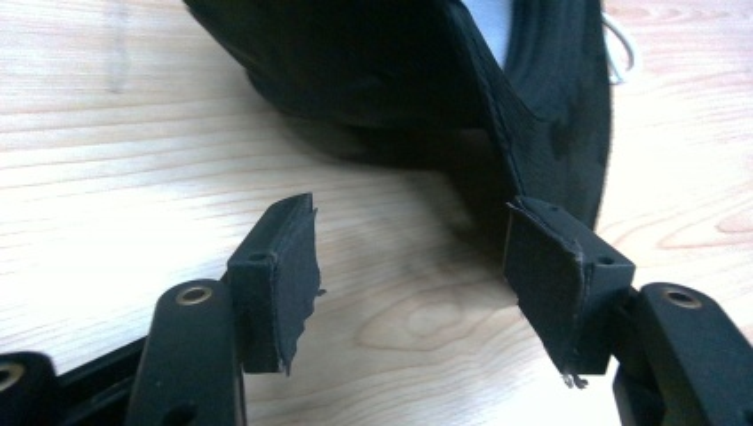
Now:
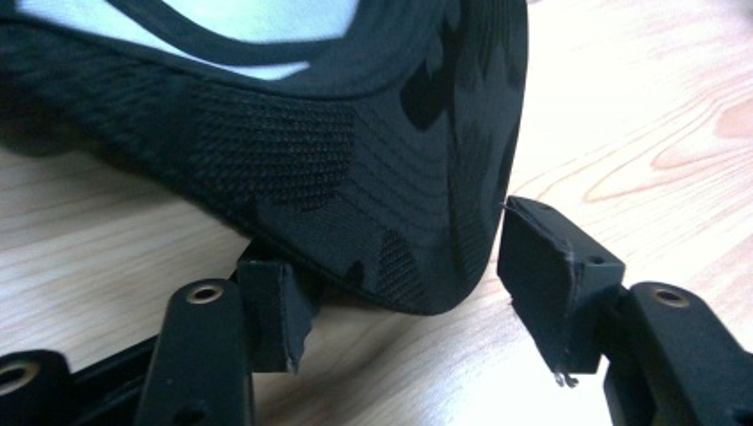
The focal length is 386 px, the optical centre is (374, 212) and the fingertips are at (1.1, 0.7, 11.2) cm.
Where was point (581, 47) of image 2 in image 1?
[656, 125]
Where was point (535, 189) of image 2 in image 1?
[617, 231]
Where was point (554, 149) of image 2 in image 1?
[633, 203]
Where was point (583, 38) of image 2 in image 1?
[658, 118]
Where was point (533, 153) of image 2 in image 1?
[617, 203]
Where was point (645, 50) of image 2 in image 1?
[712, 134]
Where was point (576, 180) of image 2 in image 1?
[651, 230]
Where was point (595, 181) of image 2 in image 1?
[667, 233]
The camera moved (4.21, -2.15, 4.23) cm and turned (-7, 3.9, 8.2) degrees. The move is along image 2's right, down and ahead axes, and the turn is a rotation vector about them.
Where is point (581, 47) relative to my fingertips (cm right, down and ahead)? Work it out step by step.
Same point in image 1: (656, 125)
Lens distortion: small
With the camera's turn undone = (656, 125) rotated by (7, -3.9, -8.2) degrees = (610, 41)
Parallax in x = 610 - 581 = 29 px
Pixels from centre = 610 - 374 = 236 px
Depth = (focal length × move right - pixels from centre × move ahead) / parallax = (386 × 4.21 - 236 × 4.23) / 29 = (1625.06 - 998.28) / 29 = 626.78 / 29 = 21.6 cm
Right of the camera ≈ 11.7 cm
Down from the camera ≈ -9.4 cm
From the fingertips = (right, down, depth) - fingertips = (11.7, -9.4, 21.6) - (1.1, 0.7, 11.2) = (10.6, -10.1, 10.4) cm
Between the fingers? no
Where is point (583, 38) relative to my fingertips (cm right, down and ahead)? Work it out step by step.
Same point in image 1: (658, 118)
Lens distortion: small, but the point shifts too little to triangulate reliably
Depth ≈ 21.8 cm
Right of the camera ≈ 11.9 cm
Down from the camera ≈ -10.0 cm
From the fingertips = (right, down, depth) - fingertips = (11.9, -10.0, 21.8) - (1.1, 0.7, 11.2) = (10.8, -10.7, 10.6) cm
Between the fingers? no
